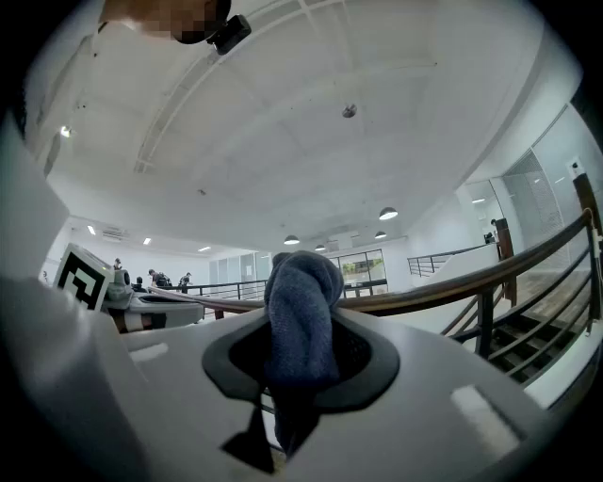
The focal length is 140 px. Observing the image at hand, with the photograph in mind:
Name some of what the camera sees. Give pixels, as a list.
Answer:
- dark blue cloth (300,281)

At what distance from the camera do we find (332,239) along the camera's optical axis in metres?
6.640

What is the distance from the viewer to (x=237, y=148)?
7.655 ft

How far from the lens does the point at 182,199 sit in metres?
2.605

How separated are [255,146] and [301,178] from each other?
1412mm

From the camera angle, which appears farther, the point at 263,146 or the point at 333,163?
the point at 333,163

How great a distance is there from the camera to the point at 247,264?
6649mm

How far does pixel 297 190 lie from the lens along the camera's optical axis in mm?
3954

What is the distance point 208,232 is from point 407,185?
250.11 inches

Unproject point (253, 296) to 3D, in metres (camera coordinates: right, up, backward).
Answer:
(-2.018, -2.355, -5.271)

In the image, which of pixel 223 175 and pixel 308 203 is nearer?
pixel 223 175

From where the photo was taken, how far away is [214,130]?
1.837m

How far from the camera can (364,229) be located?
22.479 feet

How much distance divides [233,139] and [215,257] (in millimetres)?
7647

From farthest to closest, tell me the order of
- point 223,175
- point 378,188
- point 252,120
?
point 378,188, point 223,175, point 252,120

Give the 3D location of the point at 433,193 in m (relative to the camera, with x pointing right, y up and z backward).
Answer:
(3.278, 1.114, -2.766)

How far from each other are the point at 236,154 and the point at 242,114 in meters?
0.891

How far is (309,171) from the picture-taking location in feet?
10.871
